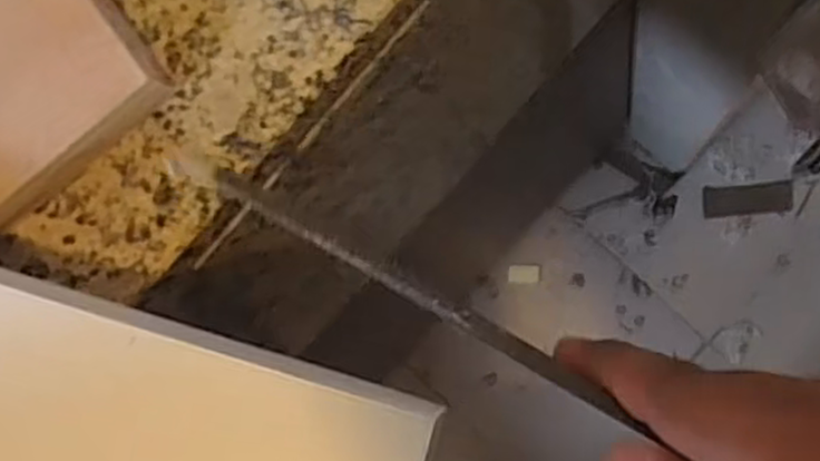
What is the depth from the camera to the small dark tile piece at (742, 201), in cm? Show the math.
Edges: (702, 203), (794, 195)
Actual span parallel to the image plane ≈ 12.2 cm
Span in the image = sqrt((794 - 702)^2 + (203 - 195)^2) = 92 px
Focal length ≈ 850 px
Depth = focal length * actual span / span in the image = 850 * 12.2 / 92 = 112.7 cm
